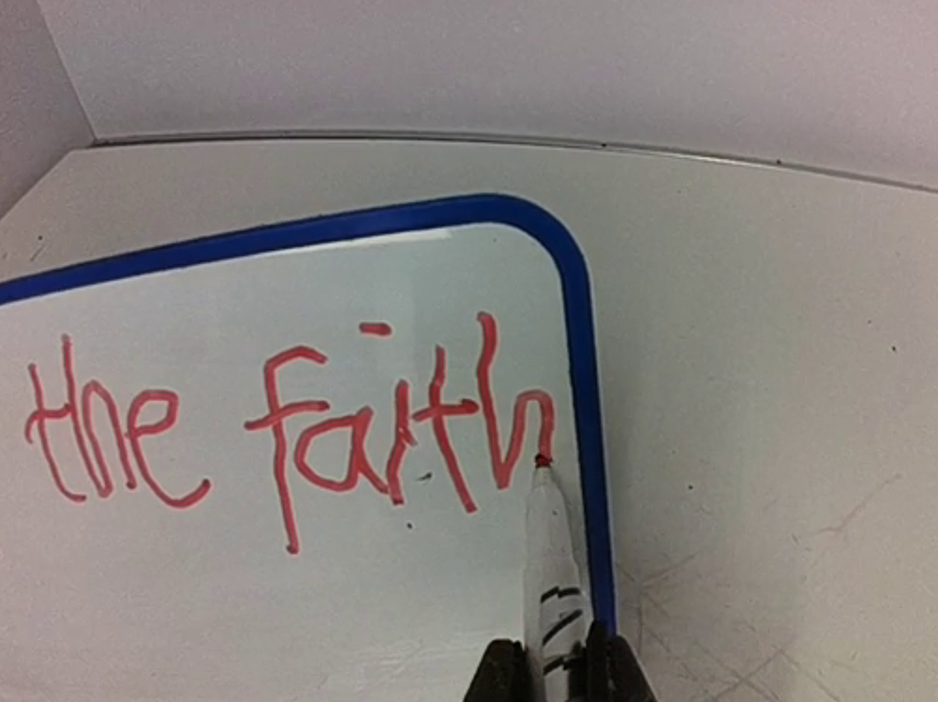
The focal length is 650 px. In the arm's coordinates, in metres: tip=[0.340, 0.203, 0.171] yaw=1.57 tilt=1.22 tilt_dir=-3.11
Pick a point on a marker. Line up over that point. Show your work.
Marker: at (556, 601)
Where the gripper would land: (567, 668)
Error right in the image ≈ -0.001 m
Error up in the image ≈ 0.009 m
Image right, in the arm's axes = (cos(yaw), sin(yaw)) = (cos(1.57), sin(1.57)) = (0.001, 1.000)
Image up, in the arm's axes = (-sin(yaw), cos(yaw)) = (-1.000, 0.001)
Move = error right × image right + error up × image up = -0.001 × (0.001, 1.000) + 0.009 × (-1.000, 0.001) = (-0.009, -0.001) m
New position = tip + move = (0.340, 0.203) + (-0.009, -0.001) = (0.331, 0.202) m
Distance to move = √((-0.009)² + (-0.001)²) = 0.009 m
Lined up before the move (within 0.02 m)? 0.009 < 0.02, so yes
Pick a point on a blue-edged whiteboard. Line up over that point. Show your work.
Blue-edged whiteboard: at (253, 448)
Where the gripper would land: (567, 668)
Error right in the image ≈ -0.076 m
Error up in the image ≈ 0.053 m
Image right, in the arm's axes = (cos(yaw), sin(yaw)) = (cos(1.57), sin(1.57)) = (0.001, 1.000)
Image up, in the arm's axes = (-sin(yaw), cos(yaw)) = (-1.000, 0.001)
Move = error right × image right + error up × image up = -0.076 × (0.001, 1.000) + 0.053 × (-1.000, 0.001) = (-0.053, -0.076) m
New position = tip + move = (0.340, 0.203) + (-0.053, -0.076) = (0.287, 0.127) m
Distance to move = √((-0.053)² + (-0.076)²) = 0.093 m
Lined up before the move (within 0.02 m)? 0.093 ≥ 0.02, so no
